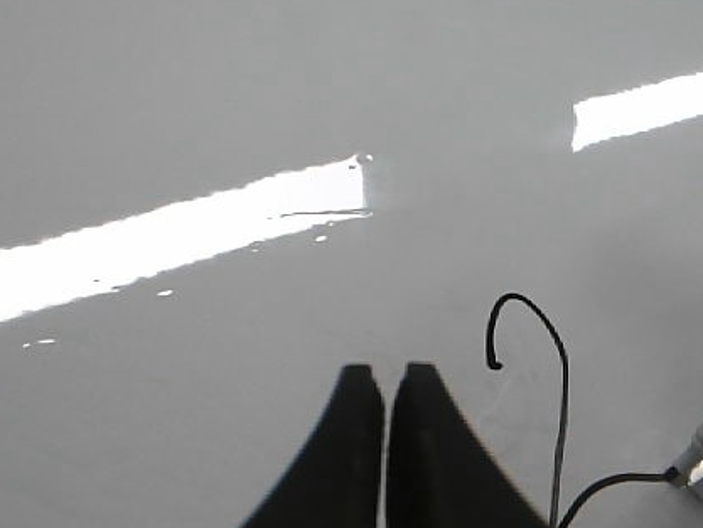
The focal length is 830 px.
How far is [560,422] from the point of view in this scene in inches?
14.71

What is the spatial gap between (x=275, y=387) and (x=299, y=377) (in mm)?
11

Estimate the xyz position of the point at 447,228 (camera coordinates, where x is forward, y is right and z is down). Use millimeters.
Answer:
(406, 47, -17)

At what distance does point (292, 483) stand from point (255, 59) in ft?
1.182

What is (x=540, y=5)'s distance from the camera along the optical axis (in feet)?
1.700

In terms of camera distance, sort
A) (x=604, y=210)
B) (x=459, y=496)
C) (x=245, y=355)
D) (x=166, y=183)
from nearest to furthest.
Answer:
(x=459, y=496), (x=245, y=355), (x=166, y=183), (x=604, y=210)

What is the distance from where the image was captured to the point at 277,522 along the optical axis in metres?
0.077

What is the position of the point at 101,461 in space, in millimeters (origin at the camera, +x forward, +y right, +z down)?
(308, -88, 69)

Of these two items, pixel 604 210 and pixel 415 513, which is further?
pixel 604 210

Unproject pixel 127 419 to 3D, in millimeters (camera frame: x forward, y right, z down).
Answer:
(317, -82, 56)

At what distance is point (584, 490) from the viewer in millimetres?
361

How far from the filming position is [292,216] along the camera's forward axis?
1.251 ft

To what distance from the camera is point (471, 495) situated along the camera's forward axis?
82 millimetres

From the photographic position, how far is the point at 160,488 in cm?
31.0

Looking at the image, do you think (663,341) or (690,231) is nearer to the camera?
(663,341)

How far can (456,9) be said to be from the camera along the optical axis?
1.610 ft

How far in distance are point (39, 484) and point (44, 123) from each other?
15.2 cm

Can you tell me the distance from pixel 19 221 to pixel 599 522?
267mm

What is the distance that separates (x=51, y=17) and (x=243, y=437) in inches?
8.53

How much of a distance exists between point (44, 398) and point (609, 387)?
0.799 feet

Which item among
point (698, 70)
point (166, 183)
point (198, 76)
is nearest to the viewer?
point (166, 183)

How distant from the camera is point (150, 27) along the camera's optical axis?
0.407 metres

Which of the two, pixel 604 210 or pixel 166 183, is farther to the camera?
pixel 604 210
